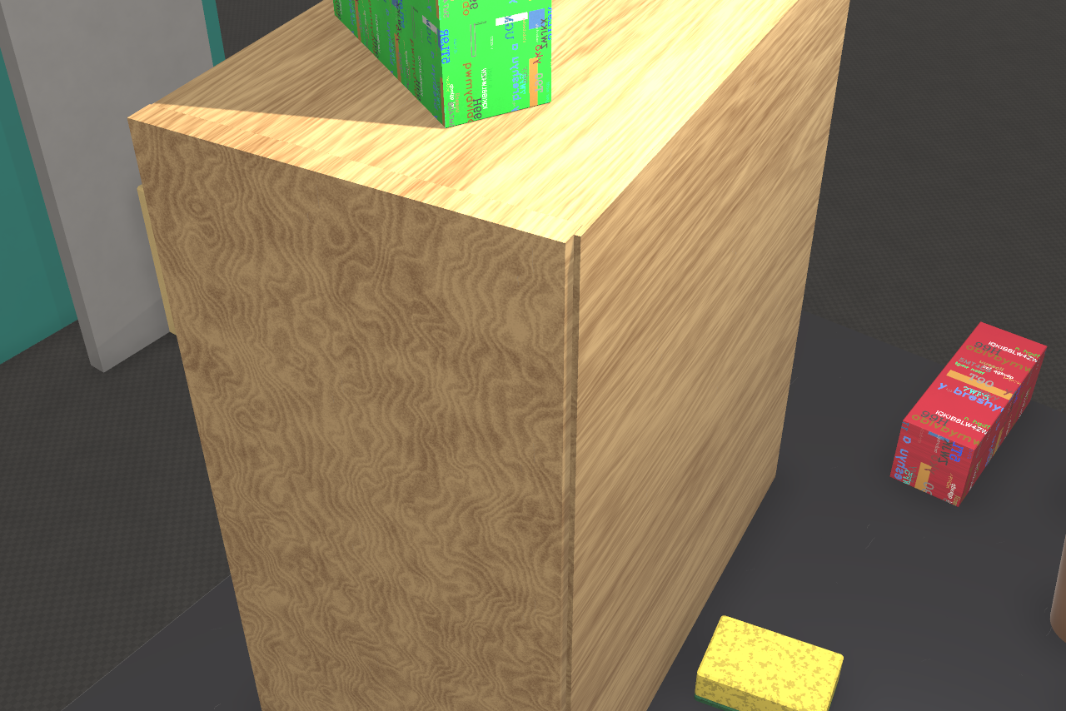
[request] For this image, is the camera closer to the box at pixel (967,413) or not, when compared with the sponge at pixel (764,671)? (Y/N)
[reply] N
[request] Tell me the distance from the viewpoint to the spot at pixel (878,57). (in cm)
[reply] 334.7
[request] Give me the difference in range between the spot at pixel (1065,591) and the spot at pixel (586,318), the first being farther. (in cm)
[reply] 41.1
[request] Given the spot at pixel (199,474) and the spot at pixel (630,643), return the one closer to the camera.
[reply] spot at pixel (630,643)
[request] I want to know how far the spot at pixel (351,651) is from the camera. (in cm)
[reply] 88.4
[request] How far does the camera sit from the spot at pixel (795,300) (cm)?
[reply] 106.6
